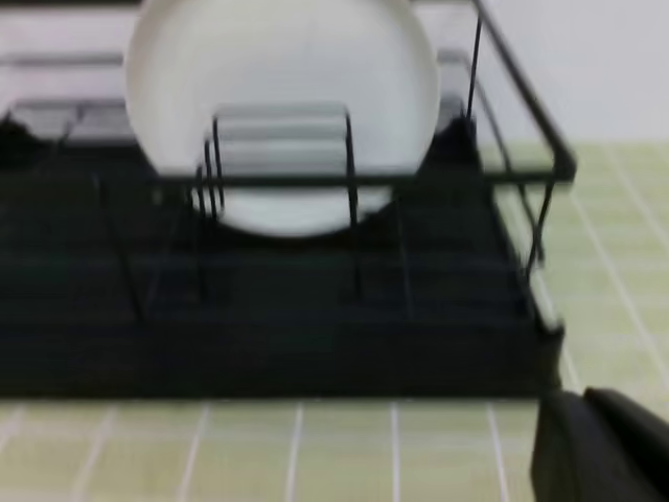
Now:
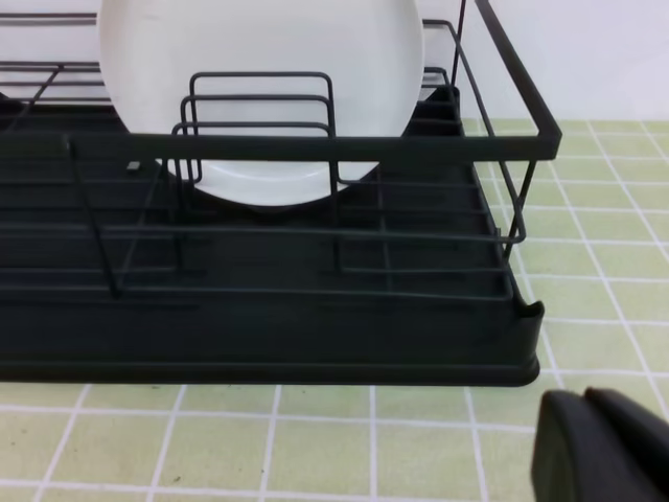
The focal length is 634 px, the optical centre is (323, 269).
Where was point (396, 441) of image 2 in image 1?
[419, 458]
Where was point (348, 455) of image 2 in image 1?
[371, 471]
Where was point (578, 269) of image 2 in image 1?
[600, 290]
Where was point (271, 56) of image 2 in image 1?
[291, 93]
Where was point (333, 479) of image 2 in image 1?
[356, 494]
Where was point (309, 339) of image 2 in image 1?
[331, 359]
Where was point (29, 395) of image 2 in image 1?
[58, 416]
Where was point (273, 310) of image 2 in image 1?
[295, 332]
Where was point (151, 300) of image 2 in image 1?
[176, 325]
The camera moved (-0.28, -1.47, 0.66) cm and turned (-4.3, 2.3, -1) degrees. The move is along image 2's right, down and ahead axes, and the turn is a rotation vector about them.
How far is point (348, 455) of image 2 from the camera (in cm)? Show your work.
Match in image 1: (371, 471)
Lens distortion: small
With the camera's turn undone = (371, 471) rotated by (4.3, -2.3, 1) degrees = (342, 420)
Disparity in y = 420 - 455 = -35 px
Pixels from centre = 420 - 269 = 151 px
Depth = (focal length × move down - pixels from centre × move ahead) / disparity = (634 × (-1.47) - 151 × 0.66) / (-35) = (-931.98 - 99.66) / (-35) = -1031.64 / (-35) = 29.5 cm
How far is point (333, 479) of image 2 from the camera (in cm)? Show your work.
Match in image 1: (356, 494)
Lens distortion: small
With the camera's turn undone = (356, 494) rotated by (4.3, -2.3, 1) degrees = (327, 442)
Disparity in y = 442 - 479 = -37 px
Pixels from centre = 442 - 269 = 173 px
Depth = (focal length × move down - pixels from centre × move ahead) / disparity = (634 × (-1.47) - 173 × 0.66) / (-37) = (-931.98 - 114.18) / (-37) = -1046.16 / (-37) = 28.3 cm
